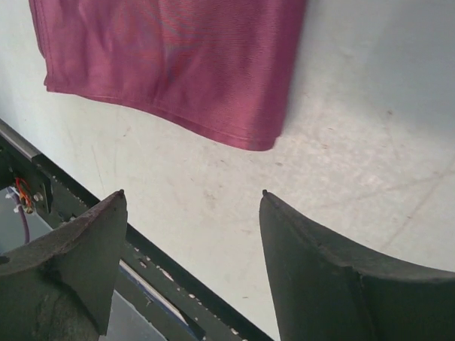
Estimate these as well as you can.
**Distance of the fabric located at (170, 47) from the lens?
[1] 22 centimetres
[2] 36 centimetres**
[1]

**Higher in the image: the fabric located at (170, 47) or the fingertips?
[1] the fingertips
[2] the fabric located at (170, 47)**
[2]

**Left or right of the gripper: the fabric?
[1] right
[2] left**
[2]

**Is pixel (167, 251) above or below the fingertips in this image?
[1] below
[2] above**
[1]

